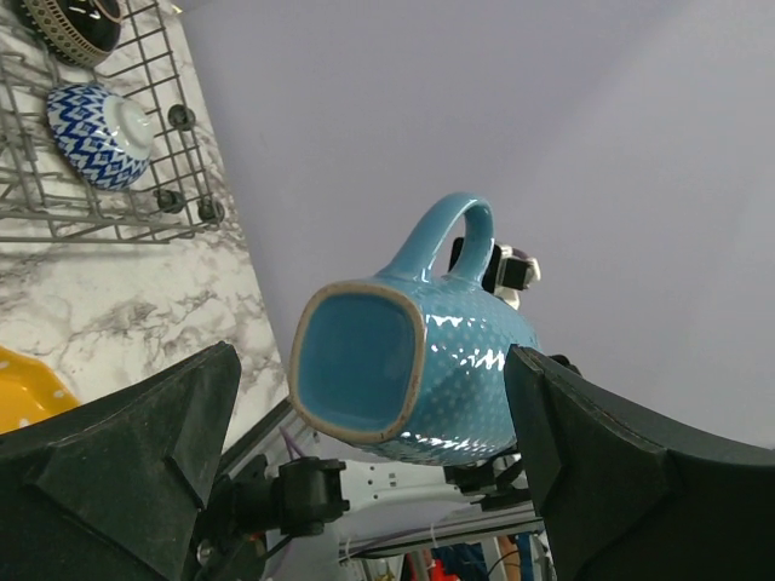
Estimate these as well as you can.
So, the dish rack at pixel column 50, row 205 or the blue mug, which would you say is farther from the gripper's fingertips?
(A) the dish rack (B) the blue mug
(A)
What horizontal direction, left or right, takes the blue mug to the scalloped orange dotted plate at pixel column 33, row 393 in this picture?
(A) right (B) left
(B)
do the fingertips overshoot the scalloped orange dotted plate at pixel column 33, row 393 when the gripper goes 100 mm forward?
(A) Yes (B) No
(A)
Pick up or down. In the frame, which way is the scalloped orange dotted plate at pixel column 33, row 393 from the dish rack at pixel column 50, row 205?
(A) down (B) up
(A)
